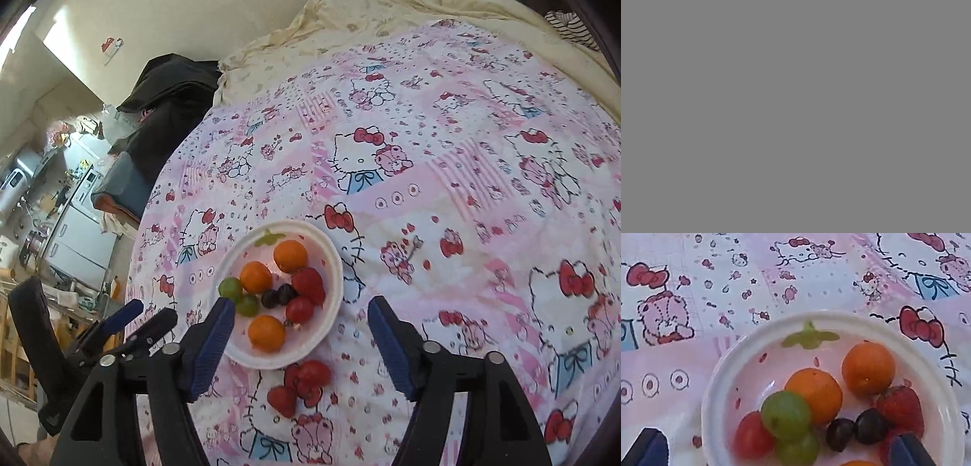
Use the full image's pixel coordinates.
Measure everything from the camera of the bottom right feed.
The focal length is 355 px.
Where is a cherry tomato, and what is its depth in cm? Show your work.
Pixel: (752, 434)
Edge pixels: (740, 420), (759, 458)
Apparent size = √((759 - 740)² + (458 - 420)²) = 42 px
Real size ≈ 2.9 cm
Depth = focal length × real size / apparent size = 355 × 2.9 / 42 = 24.5 cm
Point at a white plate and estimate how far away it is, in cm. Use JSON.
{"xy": [717, 434], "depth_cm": 23.6}
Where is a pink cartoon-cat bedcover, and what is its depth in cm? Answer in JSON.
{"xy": [660, 261], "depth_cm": 34.6}
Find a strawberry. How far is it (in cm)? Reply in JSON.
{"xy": [901, 405], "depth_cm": 25.6}
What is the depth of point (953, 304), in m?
0.336
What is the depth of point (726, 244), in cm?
37.4
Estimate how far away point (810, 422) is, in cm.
23.2
